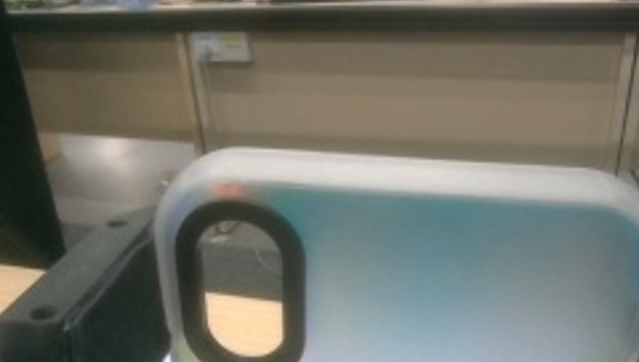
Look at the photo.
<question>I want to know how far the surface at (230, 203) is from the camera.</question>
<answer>I'd say 7.0 centimetres.</answer>
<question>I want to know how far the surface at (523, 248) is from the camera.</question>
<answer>I'd say 6.8 centimetres.</answer>
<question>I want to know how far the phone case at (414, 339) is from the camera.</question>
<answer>I'd say 7.5 centimetres.</answer>
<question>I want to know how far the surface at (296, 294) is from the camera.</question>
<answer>I'd say 7.3 centimetres.</answer>
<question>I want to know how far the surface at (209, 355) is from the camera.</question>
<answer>I'd say 7.9 centimetres.</answer>
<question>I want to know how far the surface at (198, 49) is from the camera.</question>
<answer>I'd say 168.5 centimetres.</answer>
